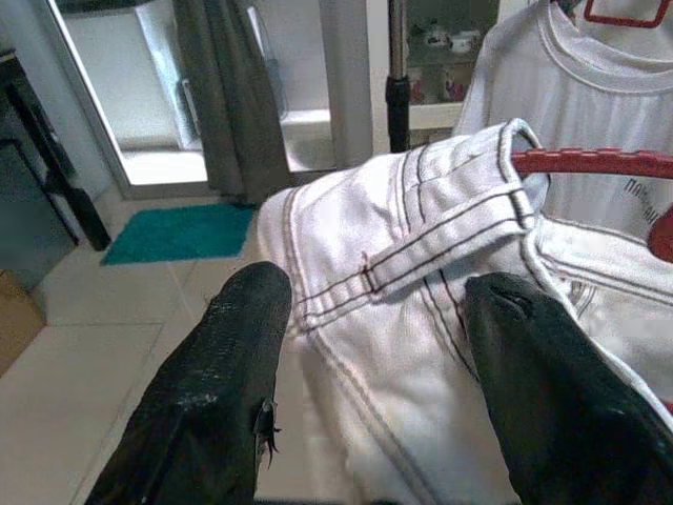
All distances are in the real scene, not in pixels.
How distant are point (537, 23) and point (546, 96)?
0.09 m

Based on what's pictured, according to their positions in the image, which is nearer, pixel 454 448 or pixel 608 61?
pixel 454 448

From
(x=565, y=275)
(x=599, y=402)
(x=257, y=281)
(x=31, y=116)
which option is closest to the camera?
(x=599, y=402)

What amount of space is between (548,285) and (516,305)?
30 millimetres

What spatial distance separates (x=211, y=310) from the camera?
0.08m

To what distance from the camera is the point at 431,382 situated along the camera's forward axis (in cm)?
11.0

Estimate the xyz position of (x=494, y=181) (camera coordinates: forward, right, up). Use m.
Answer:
(0.110, 0.039, 0.018)

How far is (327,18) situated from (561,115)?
0.90m

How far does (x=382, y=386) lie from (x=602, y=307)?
64mm

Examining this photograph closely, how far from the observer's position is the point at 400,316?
0.12 m

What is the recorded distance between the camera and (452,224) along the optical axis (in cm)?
11.2

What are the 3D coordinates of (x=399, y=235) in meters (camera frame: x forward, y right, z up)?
(0.122, 0.017, 0.005)

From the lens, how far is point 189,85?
1.24 m

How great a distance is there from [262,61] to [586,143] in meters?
0.93

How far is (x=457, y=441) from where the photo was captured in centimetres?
10.7

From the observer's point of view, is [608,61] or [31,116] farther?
[31,116]

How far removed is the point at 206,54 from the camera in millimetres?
1162

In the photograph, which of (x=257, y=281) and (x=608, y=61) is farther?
(x=608, y=61)

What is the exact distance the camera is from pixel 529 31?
1.744 ft

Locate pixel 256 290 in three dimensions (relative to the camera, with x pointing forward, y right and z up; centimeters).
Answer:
(8.3, -1.6, -0.7)

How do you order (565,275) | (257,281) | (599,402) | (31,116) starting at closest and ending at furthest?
1. (599,402)
2. (257,281)
3. (565,275)
4. (31,116)

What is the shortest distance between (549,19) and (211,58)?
36.53 inches

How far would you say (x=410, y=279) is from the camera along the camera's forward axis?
0.12 m
